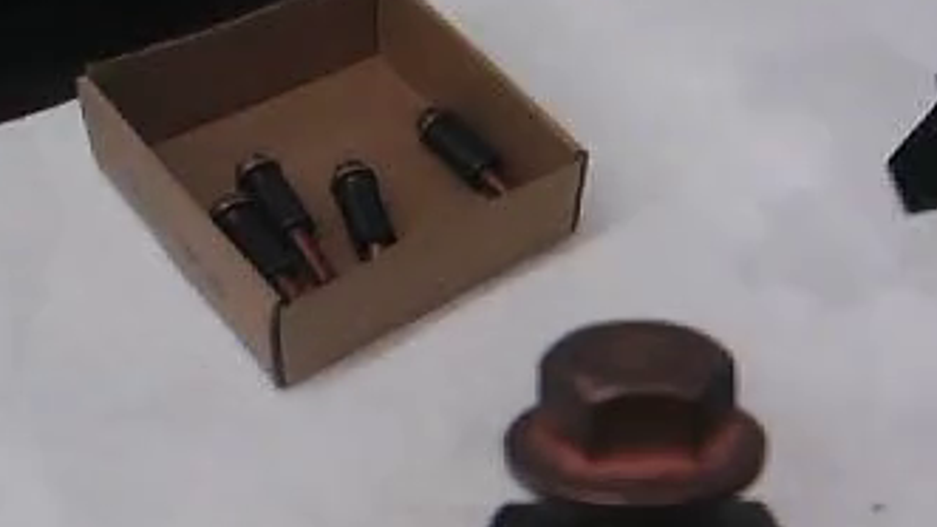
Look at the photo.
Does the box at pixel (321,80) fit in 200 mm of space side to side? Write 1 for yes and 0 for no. 1
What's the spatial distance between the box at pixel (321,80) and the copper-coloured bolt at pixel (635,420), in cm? I'd say 58 cm.
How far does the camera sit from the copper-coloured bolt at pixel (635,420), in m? Maybe 0.10 m.
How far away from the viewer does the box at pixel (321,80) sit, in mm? About 661 mm.
